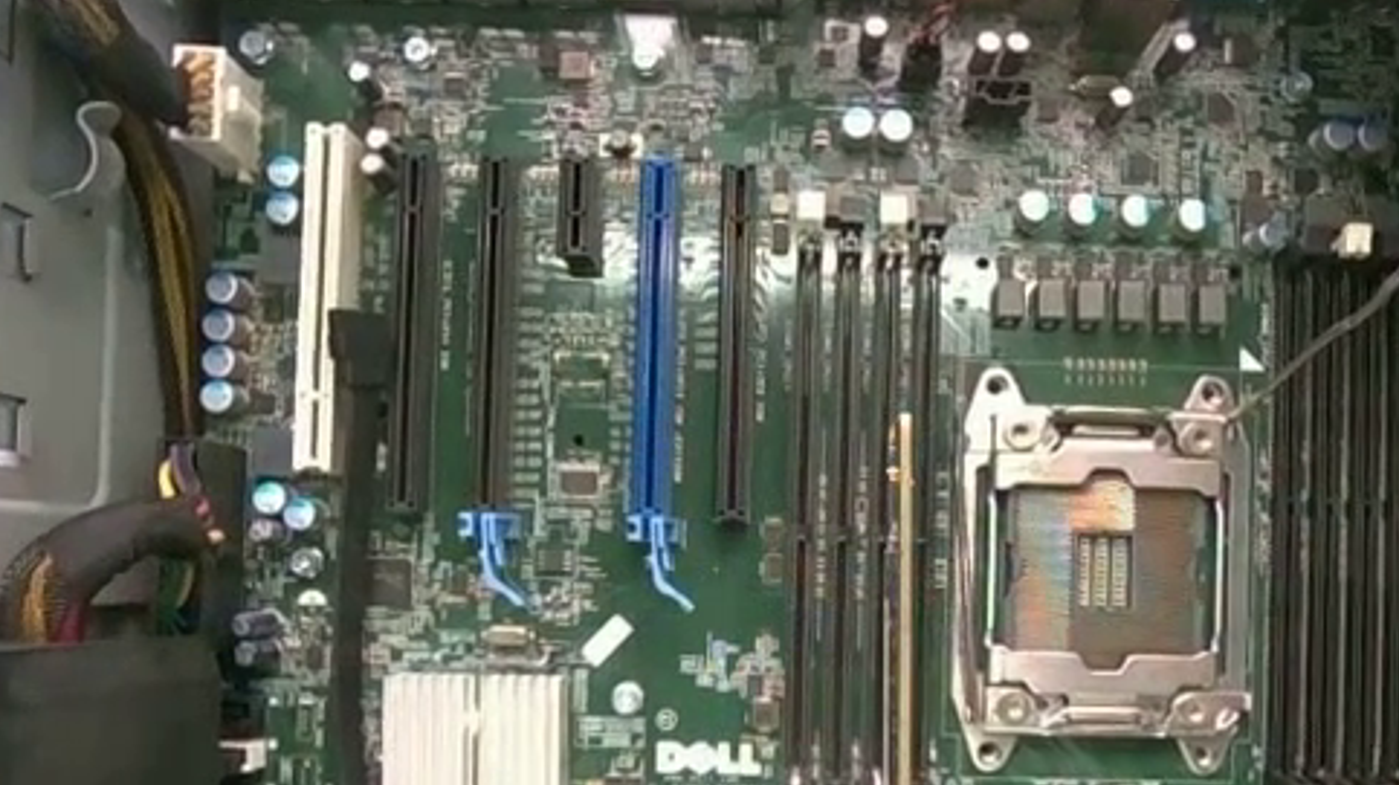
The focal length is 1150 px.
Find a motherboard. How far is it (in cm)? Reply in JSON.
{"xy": [853, 505], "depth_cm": 29.2}
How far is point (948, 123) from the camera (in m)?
0.297
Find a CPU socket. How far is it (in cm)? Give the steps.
Position in the image: (1105, 543)
Opposite edges: (1098, 738), (1104, 410)
Apparent size = sqrt((1104 - 1098)^2 + (738 - 410)^2) = 328 px
Physical size: about 8.3 cm
Depth = focal length * physical size / apparent size = 1150 * 8.3 / 328 = 29.1 cm
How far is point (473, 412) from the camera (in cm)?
29.1
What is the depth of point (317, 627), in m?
0.291
